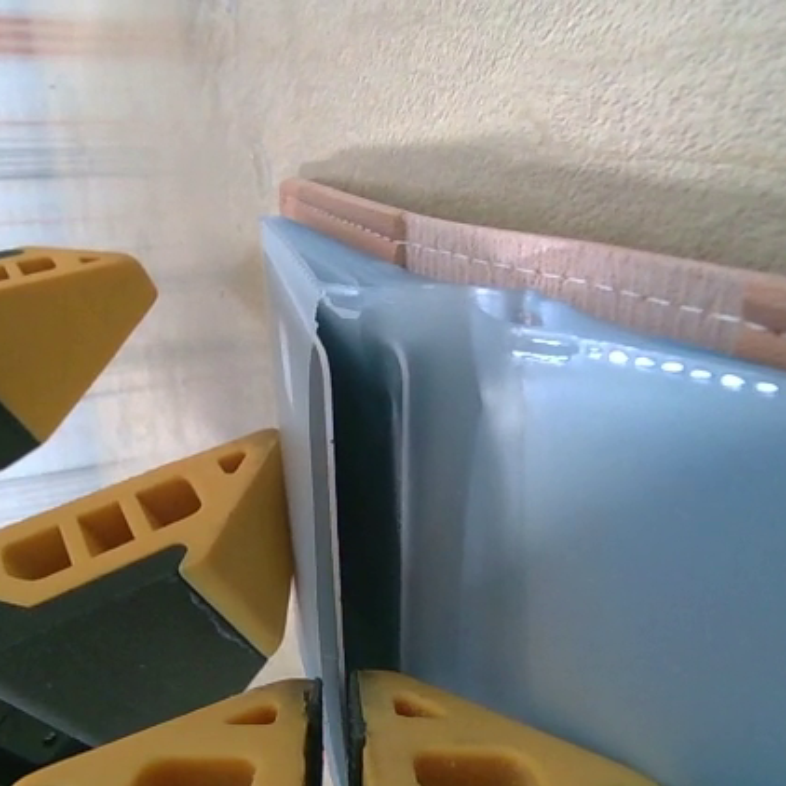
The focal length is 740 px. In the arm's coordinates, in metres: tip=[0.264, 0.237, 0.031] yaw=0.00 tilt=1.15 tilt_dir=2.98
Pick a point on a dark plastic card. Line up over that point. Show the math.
Dark plastic card: at (367, 503)
Spot straight below the gripper: (457, 671)
Gap right in the image ≈ -0.019 m
Gap up in the image ≈ 0.019 m
Image right, in the arm's axes = (cos(yaw), sin(yaw)) = (cos(0.00), sin(0.00)) = (1.000, 0.000)
Image up, in the arm's axes = (-sin(yaw), cos(yaw)) = (0.000, 1.000)
Move = gap right × image right + gap up × image up = -0.019 × (1.000, 0.000) + 0.019 × (0.000, 1.000) = (-0.019, 0.019) m
Goal = tip + move = (0.264, 0.237) + (-0.019, 0.019) = (0.245, 0.256) m
Distance to move = √((-0.019)² + 0.019²) = 0.027 m
Already lined up (within 0.02 m)? 0.027 ≥ 0.02, so no
